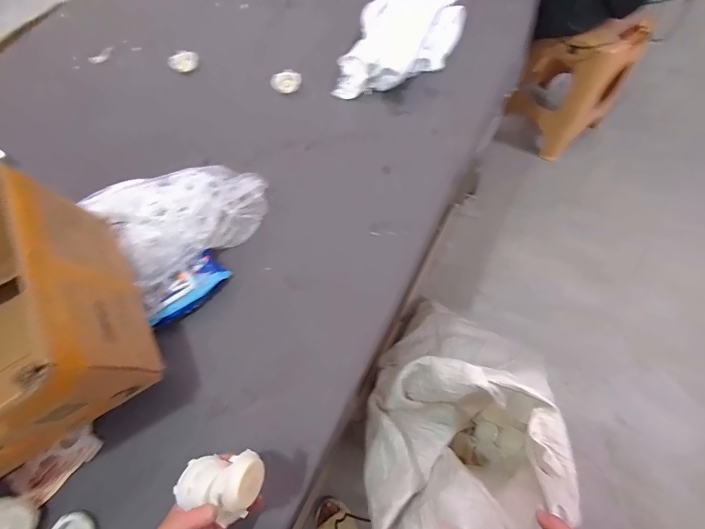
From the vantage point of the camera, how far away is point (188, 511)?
0.395 m

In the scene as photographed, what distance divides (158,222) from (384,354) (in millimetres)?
777

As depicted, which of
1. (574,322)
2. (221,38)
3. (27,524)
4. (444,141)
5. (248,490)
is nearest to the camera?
(248,490)

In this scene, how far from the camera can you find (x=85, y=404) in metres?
0.462

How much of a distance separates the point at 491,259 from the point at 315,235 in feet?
3.220

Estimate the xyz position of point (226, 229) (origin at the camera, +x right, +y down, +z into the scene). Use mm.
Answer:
(-233, -66, 691)

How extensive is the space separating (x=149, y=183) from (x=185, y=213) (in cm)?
8.9

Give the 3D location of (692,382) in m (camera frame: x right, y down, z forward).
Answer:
(1.065, 0.369, 1.169)

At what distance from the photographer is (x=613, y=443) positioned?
1188 mm

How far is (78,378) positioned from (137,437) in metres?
0.210

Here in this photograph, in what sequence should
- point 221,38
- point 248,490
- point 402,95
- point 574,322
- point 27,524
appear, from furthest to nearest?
point 574,322 → point 221,38 → point 402,95 → point 27,524 → point 248,490

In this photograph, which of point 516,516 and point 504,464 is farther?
point 504,464

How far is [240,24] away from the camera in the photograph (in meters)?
0.949

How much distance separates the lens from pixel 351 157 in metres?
0.752

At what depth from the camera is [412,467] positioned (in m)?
0.681

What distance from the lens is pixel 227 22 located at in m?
0.943

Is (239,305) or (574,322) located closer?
(239,305)

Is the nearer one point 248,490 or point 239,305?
point 248,490

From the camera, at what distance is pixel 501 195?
146.7cm

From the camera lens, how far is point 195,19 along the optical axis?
92.0 centimetres

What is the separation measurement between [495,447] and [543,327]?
1.699ft

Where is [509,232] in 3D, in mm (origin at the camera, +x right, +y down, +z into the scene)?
(613, -127, 1449)

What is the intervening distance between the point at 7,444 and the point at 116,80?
2.794 ft
